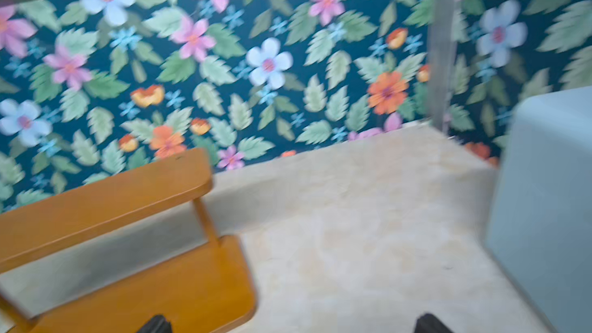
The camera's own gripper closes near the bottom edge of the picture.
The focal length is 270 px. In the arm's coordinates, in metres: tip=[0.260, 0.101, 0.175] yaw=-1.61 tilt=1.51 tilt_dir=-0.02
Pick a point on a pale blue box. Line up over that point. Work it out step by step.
Pale blue box: at (577, 211)
Going straight down, the gripper lands: below the image
Error right in the image ~ 0.203 m
Error up in the image ~ 0.105 m
Image right, in the arm's axes = (cos(yaw), sin(yaw)) = (cos(-1.61), sin(-1.61)) = (-0.039, -0.999)
Image up, in the arm's axes = (-sin(yaw), cos(yaw)) = (0.999, -0.039)
Move = error right * image right + error up * image up = 0.203 * (-0.039, -0.999) + 0.105 * (0.999, -0.039) = (0.097, -0.207) m
Goal = tip + move = (0.260, 0.101) + (0.097, -0.207) = (0.357, -0.106) m
Length of the move = sqrt(0.097**2 + (-0.207)**2) = 0.229 m
Lined up to begin with (within 0.02 m)? 0.229 >= 0.02, so no
